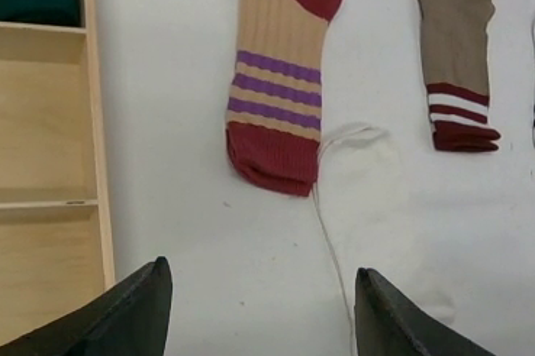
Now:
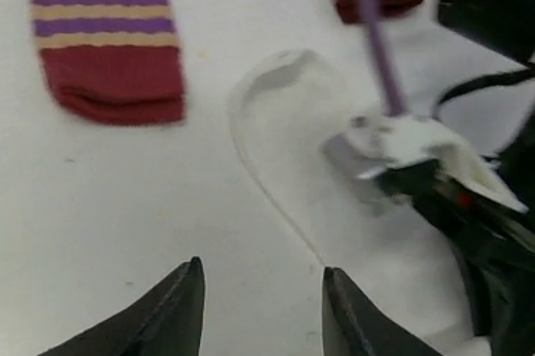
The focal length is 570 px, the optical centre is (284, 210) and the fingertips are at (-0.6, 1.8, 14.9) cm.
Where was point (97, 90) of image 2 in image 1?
[260, 163]
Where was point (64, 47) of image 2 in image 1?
[246, 123]
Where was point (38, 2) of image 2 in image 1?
[237, 84]
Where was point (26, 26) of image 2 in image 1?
[224, 98]
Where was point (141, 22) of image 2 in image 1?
[300, 117]
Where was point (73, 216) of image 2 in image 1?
[219, 246]
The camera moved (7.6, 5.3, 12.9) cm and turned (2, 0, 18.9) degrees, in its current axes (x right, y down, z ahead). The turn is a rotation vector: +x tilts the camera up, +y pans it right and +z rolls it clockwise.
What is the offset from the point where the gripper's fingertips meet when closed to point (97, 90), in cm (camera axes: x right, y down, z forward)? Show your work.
In image 1: (260, 163)
Lens distortion: small
With the camera's turn undone = (260, 163) rotated by (-2, 0, -18.9) degrees = (249, 193)
Disparity in x = 249 - 97 = 152 px
Pixels from centre = 249 - 284 = -35 px
Depth = (focal length · move right - pixels from centre · move ahead) / disparity = (570 · 7.6 - (-35) · 12.9) / 152 = (4332 - (-451.5)) / 152 = 4783.5 / 152 = 31.5 cm
Right of the camera = (x - centre x) · depth / focal length = (97 - 284) · 31.5 / 570 = -10.3 cm
Down from the camera = (y - centre y) · depth / focal length = (90 - 210) · 31.5 / 570 = -6.6 cm
From the fingertips = (right, down, depth) - fingertips = (-10.3, -6.6, 31.5) - (-0.6, 1.8, 14.9) = (-9.7, -8.4, 16.6) cm
If I closed now, would that point be between the fingertips? no
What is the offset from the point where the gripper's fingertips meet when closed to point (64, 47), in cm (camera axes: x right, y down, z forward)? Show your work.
In image 1: (246, 123)
Lens distortion: small
With the camera's turn undone = (246, 123) rotated by (-2, 0, -18.9) degrees = (223, 160)
Disparity in x = 223 - 64 = 159 px
Pixels from centre = 223 - 284 = -61 px
Depth = (focal length · move right - pixels from centre · move ahead) / disparity = (570 · 7.6 - (-61) · 12.9) / 159 = (4332 - (-786.9)) / 159 = 5118.9 / 159 = 32.2 cm
Right of the camera ≈ -12.6 cm
Down from the camera ≈ -9.3 cm
From the fingertips = (right, down, depth) - fingertips = (-12.6, -9.3, 32.2) - (-0.6, 1.8, 14.9) = (-12.0, -11.1, 17.3) cm
If I closed now, would that point be between the fingertips? no
